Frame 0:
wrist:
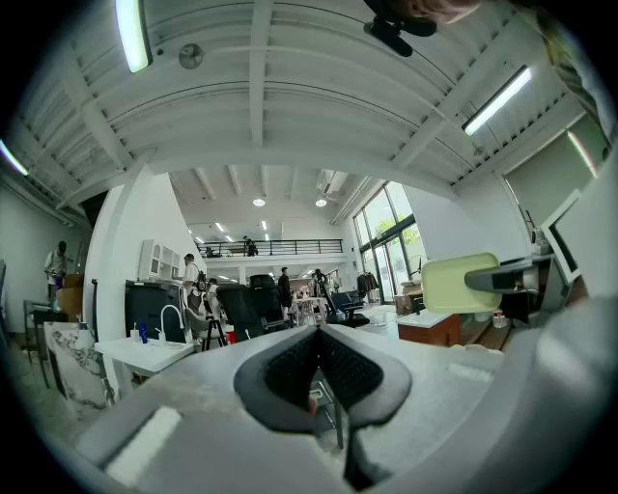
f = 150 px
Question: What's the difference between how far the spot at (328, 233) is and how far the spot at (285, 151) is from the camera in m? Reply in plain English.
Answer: The spot at (328, 233) is 6.26 m farther back.

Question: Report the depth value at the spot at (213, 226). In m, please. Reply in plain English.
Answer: Around 6.59 m.

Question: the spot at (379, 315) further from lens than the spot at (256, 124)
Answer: Yes

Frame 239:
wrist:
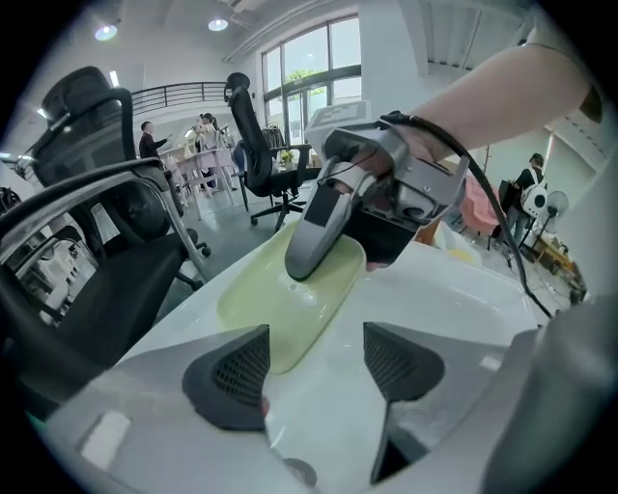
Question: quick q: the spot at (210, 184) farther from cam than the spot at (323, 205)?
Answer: Yes

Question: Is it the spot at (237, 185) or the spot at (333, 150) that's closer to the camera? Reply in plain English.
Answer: That would be the spot at (333, 150).

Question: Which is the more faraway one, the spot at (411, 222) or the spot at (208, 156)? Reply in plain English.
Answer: The spot at (208, 156) sits farther back.

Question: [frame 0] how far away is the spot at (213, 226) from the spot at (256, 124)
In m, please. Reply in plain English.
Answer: approx 7.14 m

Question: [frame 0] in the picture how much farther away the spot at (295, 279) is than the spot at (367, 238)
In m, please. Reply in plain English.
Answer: The spot at (295, 279) is farther by 1.69 m.

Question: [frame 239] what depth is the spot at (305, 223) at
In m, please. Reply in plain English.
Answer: The camera is 0.12 m from the spot at (305, 223).

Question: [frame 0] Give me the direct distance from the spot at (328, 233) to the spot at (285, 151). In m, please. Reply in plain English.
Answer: ~6.38 m

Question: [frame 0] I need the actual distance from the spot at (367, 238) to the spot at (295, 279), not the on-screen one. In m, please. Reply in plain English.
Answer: Roughly 4.21 m.

